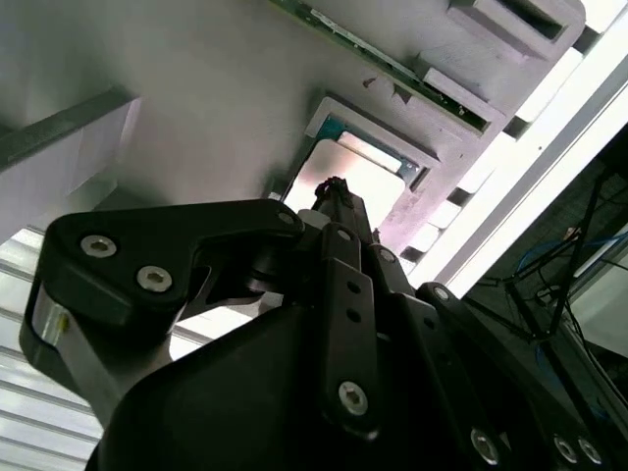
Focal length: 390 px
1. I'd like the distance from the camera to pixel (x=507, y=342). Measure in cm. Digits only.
140.4
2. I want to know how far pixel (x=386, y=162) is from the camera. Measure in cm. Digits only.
16.3
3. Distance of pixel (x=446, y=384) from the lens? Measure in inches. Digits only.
3.0
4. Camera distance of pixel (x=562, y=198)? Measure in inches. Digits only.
42.8
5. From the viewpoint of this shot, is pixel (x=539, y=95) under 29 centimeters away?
yes
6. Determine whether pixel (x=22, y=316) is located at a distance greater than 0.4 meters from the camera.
no
